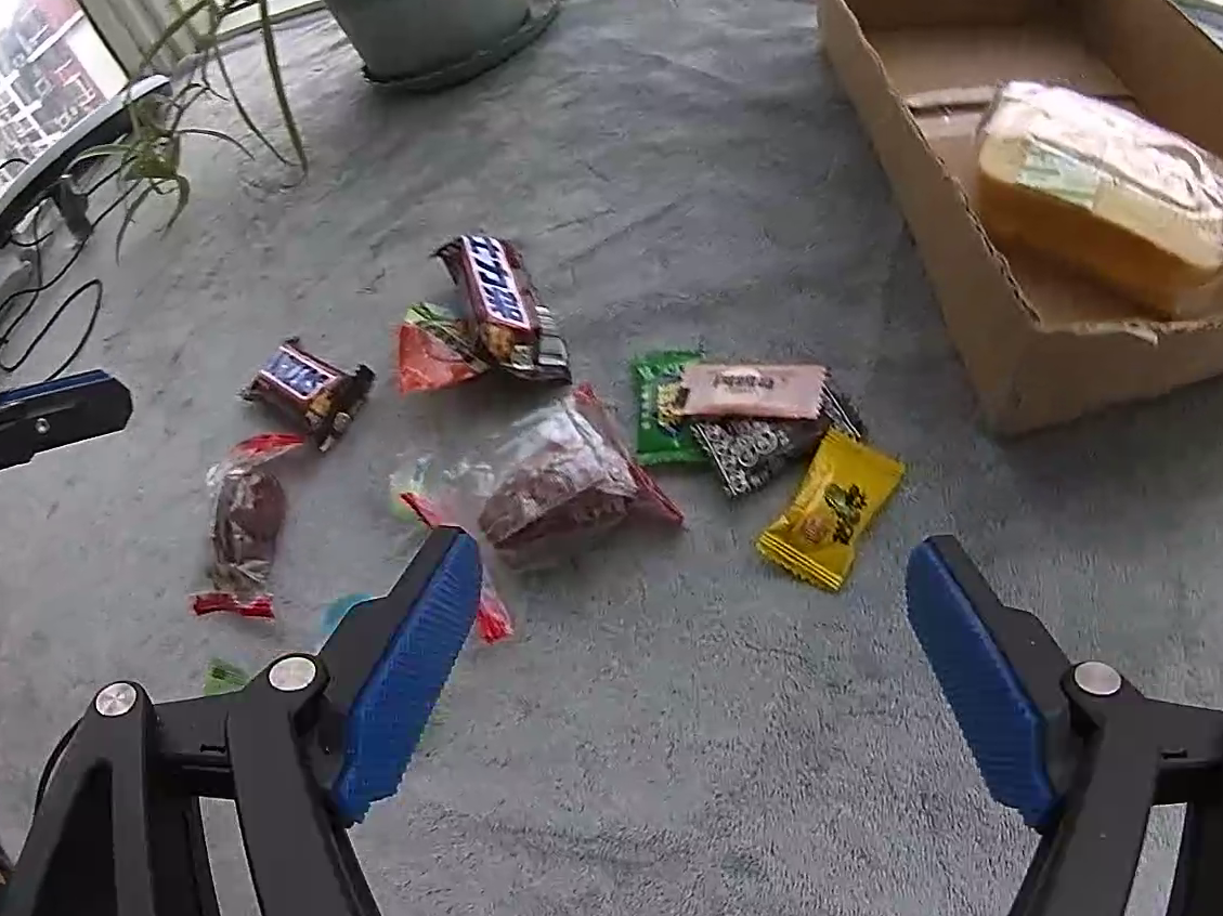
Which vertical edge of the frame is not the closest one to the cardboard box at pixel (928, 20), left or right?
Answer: left
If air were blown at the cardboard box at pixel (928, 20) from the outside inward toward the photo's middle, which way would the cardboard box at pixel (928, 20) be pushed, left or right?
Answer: left
